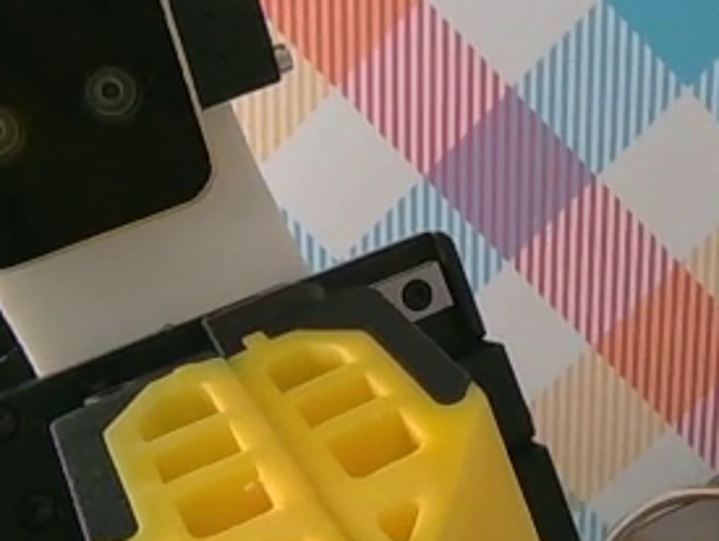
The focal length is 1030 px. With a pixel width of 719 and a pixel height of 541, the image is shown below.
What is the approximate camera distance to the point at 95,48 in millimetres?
153

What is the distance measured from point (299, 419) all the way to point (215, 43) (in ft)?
0.216

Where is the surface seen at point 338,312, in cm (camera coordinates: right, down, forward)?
(-0.3, 0.7, 15.7)

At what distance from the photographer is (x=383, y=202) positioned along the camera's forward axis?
2.431 ft

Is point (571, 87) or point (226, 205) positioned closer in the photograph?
point (226, 205)

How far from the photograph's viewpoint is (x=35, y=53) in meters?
0.150

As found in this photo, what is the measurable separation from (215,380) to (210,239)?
37 mm

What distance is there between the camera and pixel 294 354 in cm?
14.8

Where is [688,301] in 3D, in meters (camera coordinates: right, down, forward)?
(0.240, 0.023, 0.738)

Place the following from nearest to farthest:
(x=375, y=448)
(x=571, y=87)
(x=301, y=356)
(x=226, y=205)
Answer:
(x=375, y=448), (x=301, y=356), (x=226, y=205), (x=571, y=87)

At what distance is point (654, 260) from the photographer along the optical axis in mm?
735

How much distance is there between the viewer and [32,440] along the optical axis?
0.535 feet

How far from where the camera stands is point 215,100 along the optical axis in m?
0.168

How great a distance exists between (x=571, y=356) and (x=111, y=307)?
2.006ft

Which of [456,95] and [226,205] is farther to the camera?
[456,95]

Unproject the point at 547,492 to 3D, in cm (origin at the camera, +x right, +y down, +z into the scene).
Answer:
(3.3, 3.9, 17.7)

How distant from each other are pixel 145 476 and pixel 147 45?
0.216ft

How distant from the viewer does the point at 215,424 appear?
0.134 meters

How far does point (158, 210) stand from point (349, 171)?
575mm

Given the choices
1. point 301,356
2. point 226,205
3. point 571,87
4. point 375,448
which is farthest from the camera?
point 571,87

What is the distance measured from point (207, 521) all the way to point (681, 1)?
26.47 inches

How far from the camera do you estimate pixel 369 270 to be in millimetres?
192

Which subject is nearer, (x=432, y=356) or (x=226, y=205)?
(x=432, y=356)
